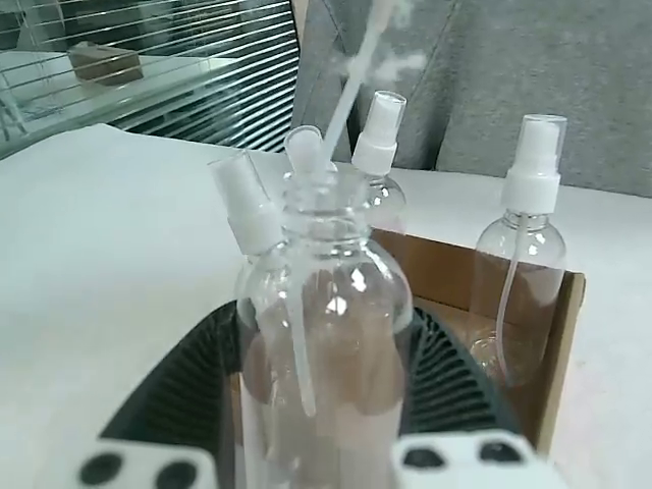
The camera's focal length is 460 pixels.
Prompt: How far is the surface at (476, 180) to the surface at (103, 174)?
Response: Somewhere around 48.6 centimetres.

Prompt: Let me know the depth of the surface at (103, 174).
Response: Maybe 63.7 centimetres.

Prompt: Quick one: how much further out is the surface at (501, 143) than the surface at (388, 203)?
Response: Approximately 17.6 centimetres.

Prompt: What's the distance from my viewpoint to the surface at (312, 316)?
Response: 10.9 centimetres or so.

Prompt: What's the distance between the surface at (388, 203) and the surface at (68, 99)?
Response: roughly 71.6 centimetres

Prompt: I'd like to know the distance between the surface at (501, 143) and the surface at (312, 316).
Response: I'd say 40.3 centimetres.

